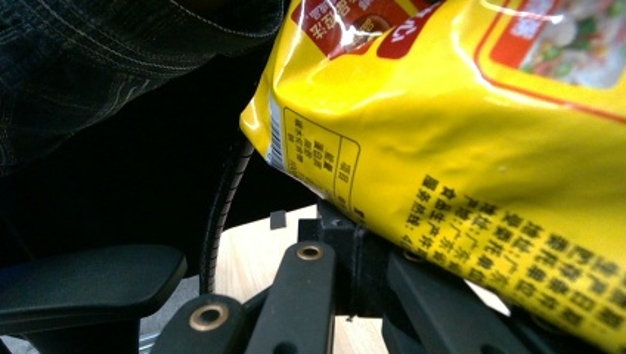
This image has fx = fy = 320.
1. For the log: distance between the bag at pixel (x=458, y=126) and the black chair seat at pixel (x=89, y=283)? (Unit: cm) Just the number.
33.8
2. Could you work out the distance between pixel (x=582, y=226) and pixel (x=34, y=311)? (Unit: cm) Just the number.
36.6
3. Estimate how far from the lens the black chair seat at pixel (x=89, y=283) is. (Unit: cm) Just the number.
28.4
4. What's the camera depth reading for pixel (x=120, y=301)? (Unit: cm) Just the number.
26.6
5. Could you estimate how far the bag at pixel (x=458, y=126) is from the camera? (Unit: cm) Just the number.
5.4
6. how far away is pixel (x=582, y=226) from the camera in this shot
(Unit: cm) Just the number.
5.0
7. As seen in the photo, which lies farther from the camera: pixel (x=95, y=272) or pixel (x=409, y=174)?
pixel (x=95, y=272)
